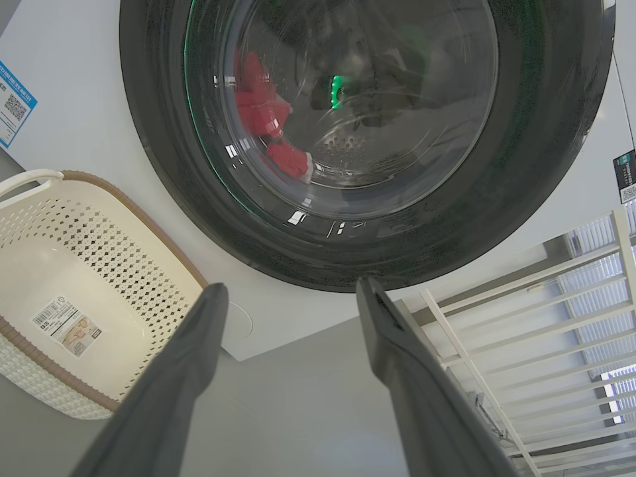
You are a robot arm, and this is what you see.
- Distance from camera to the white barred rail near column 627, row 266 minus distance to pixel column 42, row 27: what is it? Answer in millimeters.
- It's 1000 millimetres farther away.
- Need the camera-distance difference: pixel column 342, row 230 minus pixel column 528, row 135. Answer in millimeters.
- 82 millimetres, approximately.
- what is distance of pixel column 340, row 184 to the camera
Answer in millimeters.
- Approximately 433 millimetres.
